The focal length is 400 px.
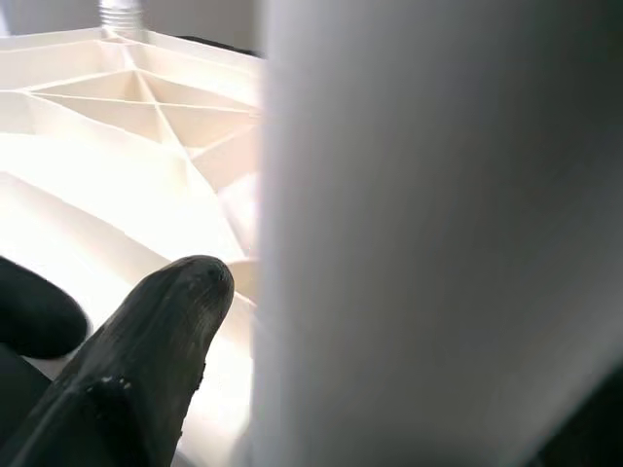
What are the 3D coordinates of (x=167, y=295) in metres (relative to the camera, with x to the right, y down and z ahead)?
(-0.026, 0.012, 0.071)

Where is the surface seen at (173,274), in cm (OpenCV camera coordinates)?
(-2.7, 0.9, 7.7)

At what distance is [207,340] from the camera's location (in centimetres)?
7.8

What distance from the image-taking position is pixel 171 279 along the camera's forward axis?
2.96 inches

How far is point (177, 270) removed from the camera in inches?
3.10

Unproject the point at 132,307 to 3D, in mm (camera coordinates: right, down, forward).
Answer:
(-30, 13, 67)

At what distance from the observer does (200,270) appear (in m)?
0.082

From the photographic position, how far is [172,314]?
0.224 ft

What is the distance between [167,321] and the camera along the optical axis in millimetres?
66

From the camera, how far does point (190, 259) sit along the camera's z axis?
87 millimetres

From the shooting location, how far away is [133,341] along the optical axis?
61 mm

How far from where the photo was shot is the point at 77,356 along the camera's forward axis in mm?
62
